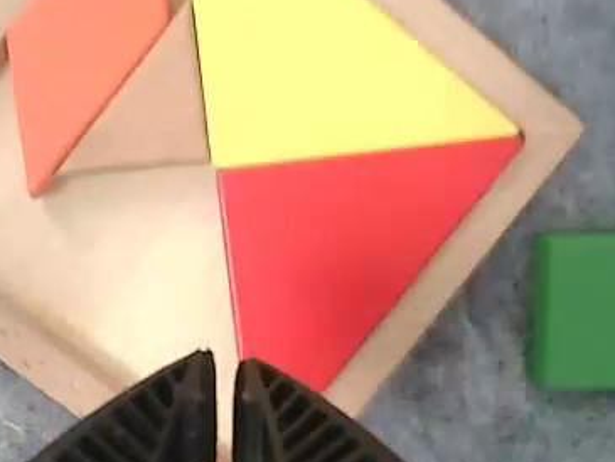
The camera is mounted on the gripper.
How far from the big red triangle at (349,248) is the orange parallelogram at (88,21) in cm?
Answer: 7.5
how far the green square at (614,311) from the big yellow triangle at (307,54)
[cm]
Answer: 9.1
Checking: how far is point (4,284) from my camera right now in cm?
Answer: 17.0
how far away is the green square at (614,311) from the camera in this shot
[cm]
Answer: 17.8
What's the z-distance of the orange parallelogram at (88,21) from the camera in cm?
Answer: 16.3
What's the distance to the small tan triangle at (139,122) from the camera position in cm?
Answer: 16.5
What's the range from the camera to the big red triangle at (349,248) in cm?
Answer: 17.0
